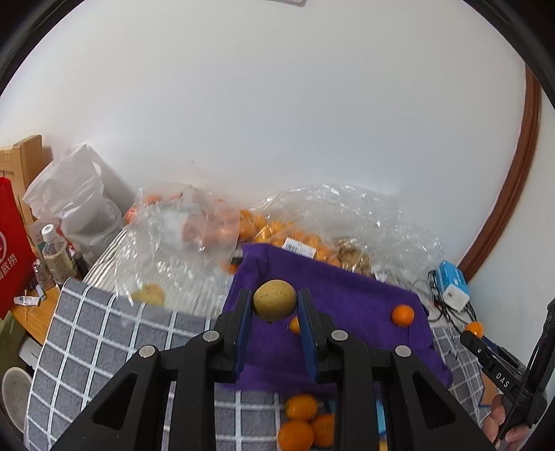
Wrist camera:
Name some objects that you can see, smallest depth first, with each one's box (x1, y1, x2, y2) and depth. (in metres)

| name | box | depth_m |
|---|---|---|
| clear plastic bag | [115, 184, 239, 316] | 0.278 |
| purple cloth | [223, 244, 453, 395] | 0.335 |
| clear plastic bag | [239, 185, 444, 285] | 0.418 |

